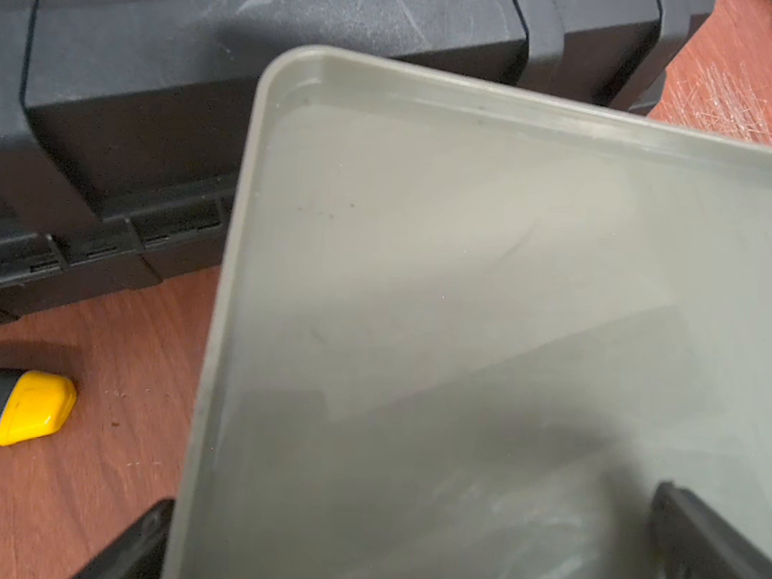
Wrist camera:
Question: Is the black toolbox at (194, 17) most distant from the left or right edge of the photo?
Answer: Right

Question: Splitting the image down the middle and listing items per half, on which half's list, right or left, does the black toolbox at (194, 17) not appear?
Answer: Right

